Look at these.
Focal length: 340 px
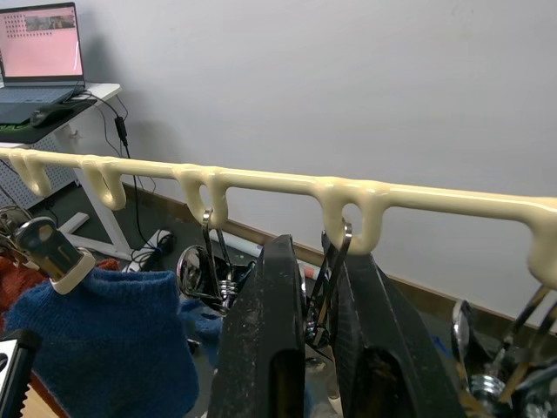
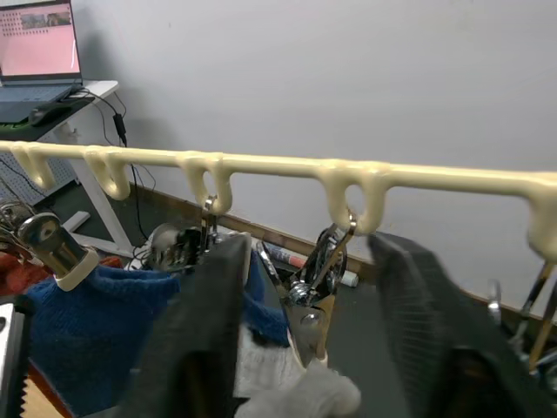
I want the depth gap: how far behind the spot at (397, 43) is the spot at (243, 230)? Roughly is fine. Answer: 22 in
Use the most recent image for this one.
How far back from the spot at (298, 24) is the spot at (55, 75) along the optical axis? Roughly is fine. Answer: 11 in
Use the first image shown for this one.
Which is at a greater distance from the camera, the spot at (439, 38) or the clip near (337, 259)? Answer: the spot at (439, 38)
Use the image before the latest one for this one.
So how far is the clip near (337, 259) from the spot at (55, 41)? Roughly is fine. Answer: 51 in
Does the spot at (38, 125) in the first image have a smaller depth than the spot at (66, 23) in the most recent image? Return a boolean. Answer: true
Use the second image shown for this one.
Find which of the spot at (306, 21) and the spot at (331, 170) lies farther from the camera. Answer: the spot at (306, 21)
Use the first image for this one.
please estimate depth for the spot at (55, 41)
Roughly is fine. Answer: 41 in
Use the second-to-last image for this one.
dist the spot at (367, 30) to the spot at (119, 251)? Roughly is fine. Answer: 41 in
